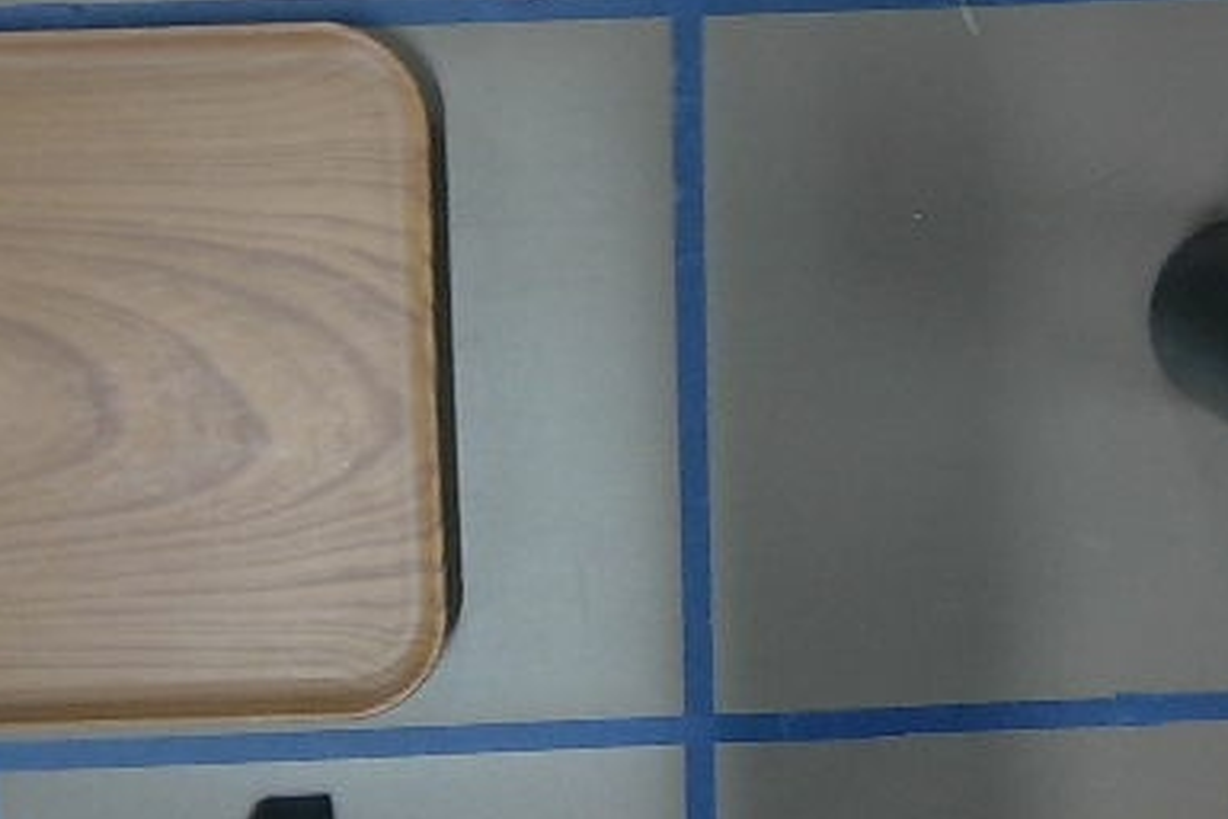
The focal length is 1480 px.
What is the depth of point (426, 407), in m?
0.48
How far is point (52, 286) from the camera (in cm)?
47.7
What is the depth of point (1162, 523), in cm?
49.2
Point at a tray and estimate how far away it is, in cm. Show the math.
Position in the image: (39, 353)
Edges: (25, 36), (43, 720)
Apparent size = sqrt((43 - 25)^2 + (720 - 36)^2) = 684 px
True size ≈ 22.5 cm
Depth = focal length * true size / apparent size = 1480 * 22.5 / 684 = 48.7 cm
